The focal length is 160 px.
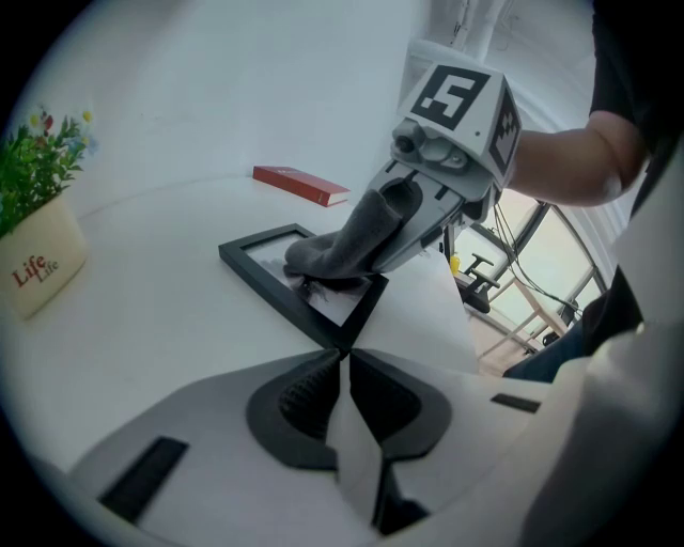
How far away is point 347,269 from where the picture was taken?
13.8 cm

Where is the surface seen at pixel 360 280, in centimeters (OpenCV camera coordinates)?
(1.9, 0.9, 18.0)

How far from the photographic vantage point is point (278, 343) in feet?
0.336

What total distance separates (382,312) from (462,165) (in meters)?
0.150

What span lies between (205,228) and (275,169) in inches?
13.54

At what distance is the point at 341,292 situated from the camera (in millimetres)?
155

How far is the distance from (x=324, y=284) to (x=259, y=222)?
14.9cm

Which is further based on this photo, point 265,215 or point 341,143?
point 341,143

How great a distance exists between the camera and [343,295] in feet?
0.502

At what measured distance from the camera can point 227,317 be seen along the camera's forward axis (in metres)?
0.100

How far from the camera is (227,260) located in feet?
0.443

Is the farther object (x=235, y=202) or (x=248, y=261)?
(x=235, y=202)

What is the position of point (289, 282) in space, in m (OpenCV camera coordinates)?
(-0.050, 0.009, 0.141)

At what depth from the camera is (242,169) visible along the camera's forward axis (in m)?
0.363

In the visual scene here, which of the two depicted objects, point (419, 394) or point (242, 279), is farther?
point (242, 279)

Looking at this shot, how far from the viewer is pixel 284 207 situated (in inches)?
11.41

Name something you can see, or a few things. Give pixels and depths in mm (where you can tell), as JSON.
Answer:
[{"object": "cream pot", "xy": [37, 262]}, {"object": "book", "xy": [301, 184], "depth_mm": 364}, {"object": "cloth", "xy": [345, 240], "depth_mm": 119}]

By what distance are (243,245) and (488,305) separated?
160.6 cm
